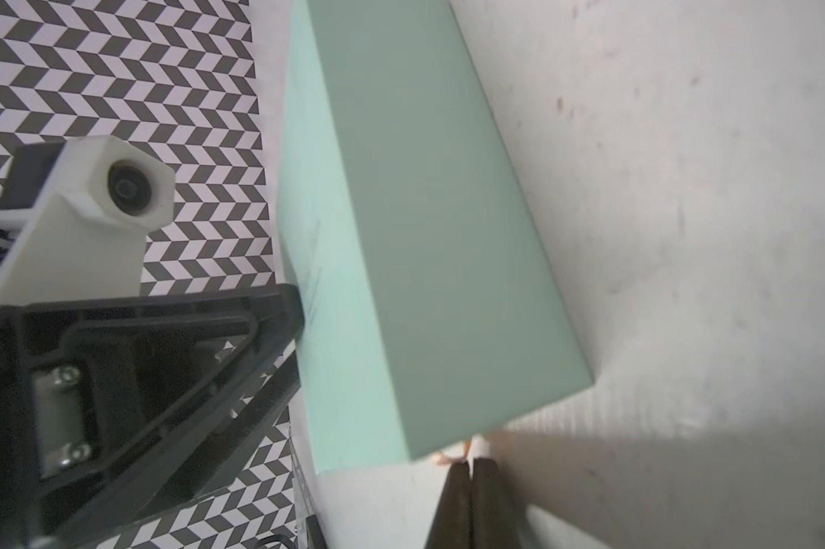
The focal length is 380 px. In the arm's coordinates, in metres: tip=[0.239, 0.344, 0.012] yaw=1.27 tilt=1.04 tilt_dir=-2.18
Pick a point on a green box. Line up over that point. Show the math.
Green box: pixel (446, 381)
Spot straight below the gripper: (472, 456)
Error right in the picture ≈ 0.026 m (measured parallel to the ground, though from here the point appears left of the landing spot)
Error up in the picture ≈ 0.041 m
Picture right, in the arm's axes = (cos(yaw), sin(yaw)) = (cos(1.27), sin(1.27)) = (0.296, 0.955)
Picture up, in the arm's axes = (-sin(yaw), cos(yaw)) = (-0.955, 0.296)
Move = error right × picture right + error up × picture up = 0.026 × (0.296, 0.955) + 0.041 × (-0.955, 0.296) = (-0.031, 0.037) m
New position = tip + move = (0.239, 0.344) + (-0.031, 0.037) = (0.208, 0.381) m
Distance to move = √((-0.031)² + 0.037²) = 0.048 m
Lined up to begin with (within 0.02 m)? 0.048 ≥ 0.02, so no
